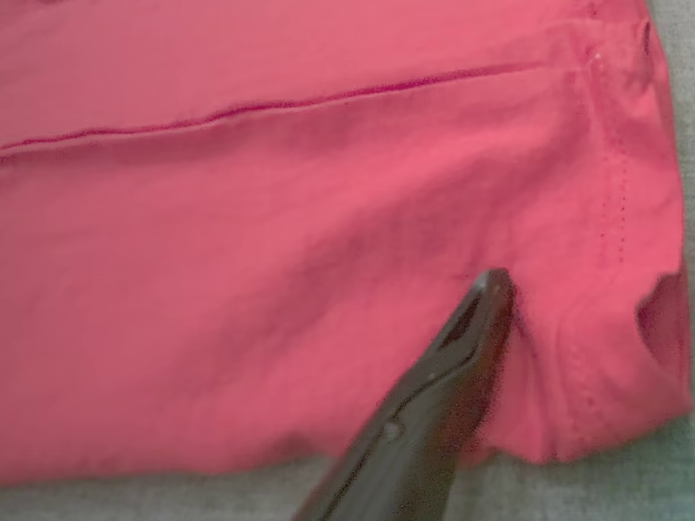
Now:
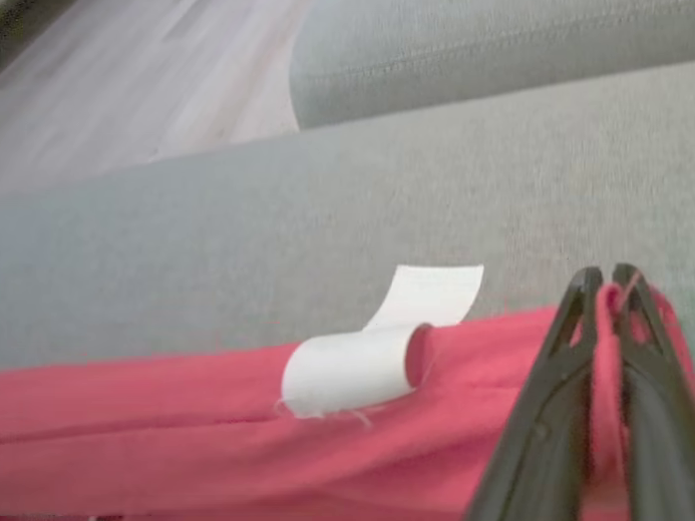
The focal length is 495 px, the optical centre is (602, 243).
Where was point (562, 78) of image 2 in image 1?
out of view
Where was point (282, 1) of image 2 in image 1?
out of view
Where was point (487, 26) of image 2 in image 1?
out of view
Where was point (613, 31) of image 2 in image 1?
out of view
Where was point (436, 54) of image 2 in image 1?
out of view
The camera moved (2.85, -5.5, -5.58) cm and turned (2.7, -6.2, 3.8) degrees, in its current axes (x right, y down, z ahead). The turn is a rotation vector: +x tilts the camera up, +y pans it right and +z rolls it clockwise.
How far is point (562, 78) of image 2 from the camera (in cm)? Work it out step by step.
Match in image 1: out of view, so can't triangulate
Depth by eye ~ 40.8 cm
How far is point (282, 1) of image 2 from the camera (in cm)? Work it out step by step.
Match in image 1: out of view, so can't triangulate
Depth by eye ~ 134.4 cm
